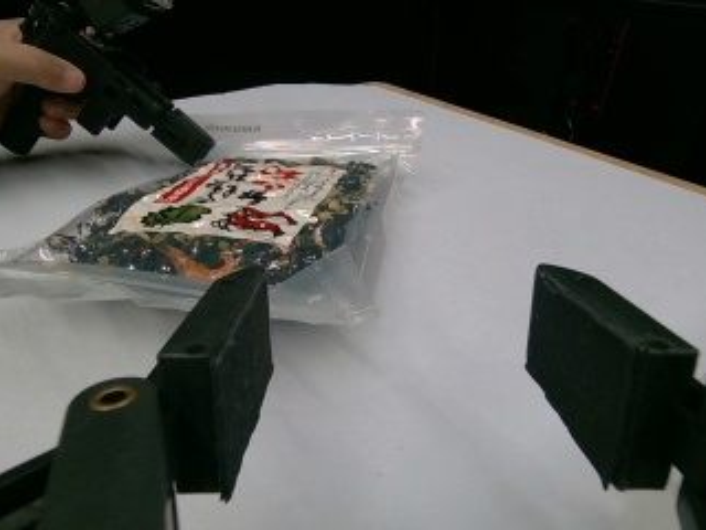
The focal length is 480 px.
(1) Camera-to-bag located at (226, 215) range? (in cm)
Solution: 26.1
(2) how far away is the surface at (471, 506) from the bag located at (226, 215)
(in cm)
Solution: 18.4
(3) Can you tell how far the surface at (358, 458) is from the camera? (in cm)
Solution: 17.2
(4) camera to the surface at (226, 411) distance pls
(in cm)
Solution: 7.1
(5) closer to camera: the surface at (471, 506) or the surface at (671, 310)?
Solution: surface at (471, 506)
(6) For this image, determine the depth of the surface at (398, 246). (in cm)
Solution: 29.2
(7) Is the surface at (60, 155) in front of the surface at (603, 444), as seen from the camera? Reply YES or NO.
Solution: NO.
